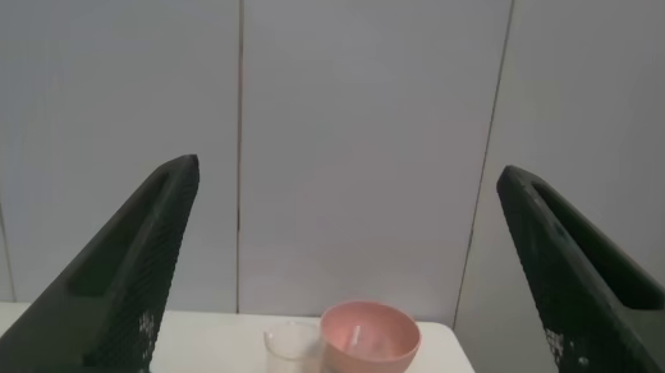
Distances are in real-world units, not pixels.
Euclidean distance point (368,4) to point (251,4): 0.170 meters
point (5,142) / point (469,266) distance: 0.795 meters
depth reading for point (218,86): 0.627 meters
point (368,4) observed depth: 0.604 meters
lens-to-point (661,220) distance: 0.727 meters
point (5,142) z-depth: 0.632 meters
